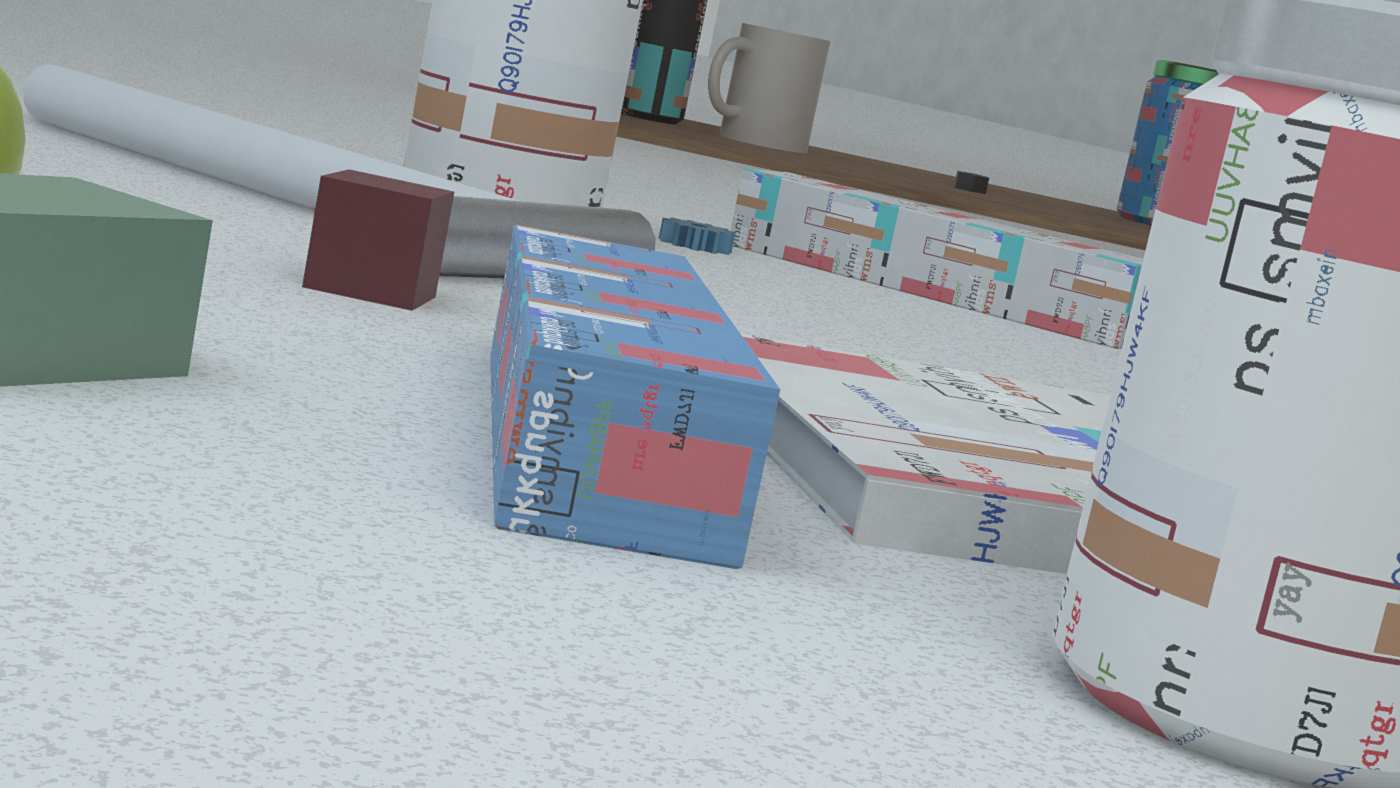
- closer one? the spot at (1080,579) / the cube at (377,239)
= spot at (1080,579)
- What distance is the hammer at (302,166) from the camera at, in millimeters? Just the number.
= 761
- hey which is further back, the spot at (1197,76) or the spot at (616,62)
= spot at (1197,76)
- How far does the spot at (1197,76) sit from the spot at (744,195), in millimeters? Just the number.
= 836
